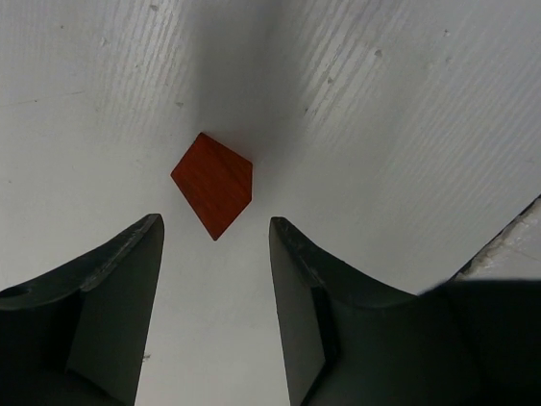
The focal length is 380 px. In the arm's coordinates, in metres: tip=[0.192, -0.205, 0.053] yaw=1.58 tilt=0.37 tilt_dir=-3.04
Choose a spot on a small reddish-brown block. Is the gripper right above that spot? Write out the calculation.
Small reddish-brown block: at (212, 183)
Going straight down, the gripper lands at: (217, 211)
Gap right in the picture ~ -0.002 m
Gap up in the picture ~ 0.009 m
Picture right, in the arm's axes = (cos(yaw), sin(yaw)) = (cos(1.58), sin(1.58)) = (-0.009, 1.000)
Picture up, in the arm's axes = (-sin(yaw), cos(yaw)) = (-1.000, -0.009)
Move = gap right * picture right + gap up * picture up = -0.002 * (-0.009, 1.000) + 0.009 * (-1.000, -0.009) = (-0.009, -0.002) m
New position = tip + move = (0.192, -0.205) + (-0.009, -0.002) = (0.183, -0.207) m
Length of the move = sqrt((-0.009)**2 + (-0.002)**2) = 0.009 m
Lined up (within 0.02 m)? 0.009 < 0.02, so yes
